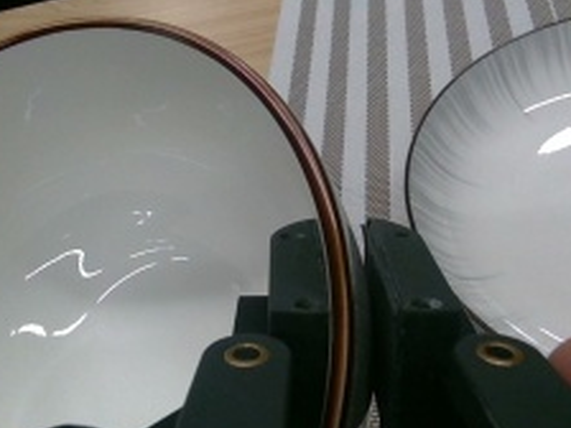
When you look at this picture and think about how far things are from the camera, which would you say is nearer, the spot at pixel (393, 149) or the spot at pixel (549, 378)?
The spot at pixel (549, 378).
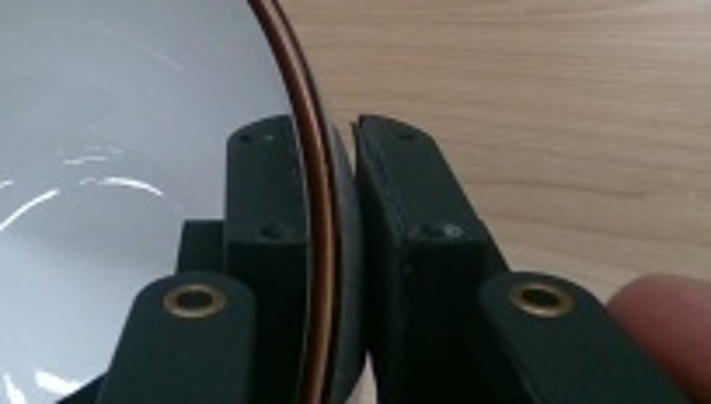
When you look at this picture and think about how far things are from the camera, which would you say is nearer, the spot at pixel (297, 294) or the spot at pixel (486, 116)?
The spot at pixel (297, 294).
